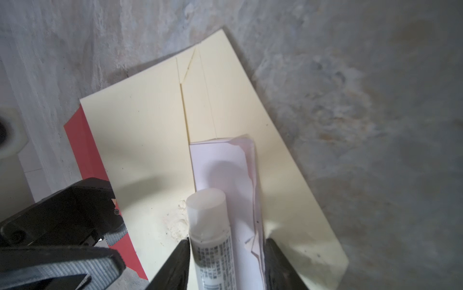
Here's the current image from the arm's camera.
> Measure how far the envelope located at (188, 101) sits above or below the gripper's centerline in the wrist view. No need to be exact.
70 mm up.
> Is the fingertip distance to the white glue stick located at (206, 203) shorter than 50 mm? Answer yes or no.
yes
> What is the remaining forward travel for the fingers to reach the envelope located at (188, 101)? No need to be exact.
43 mm along the approach axis.
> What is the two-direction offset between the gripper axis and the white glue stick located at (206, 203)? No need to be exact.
The gripper should go 8 mm left and 27 mm up.
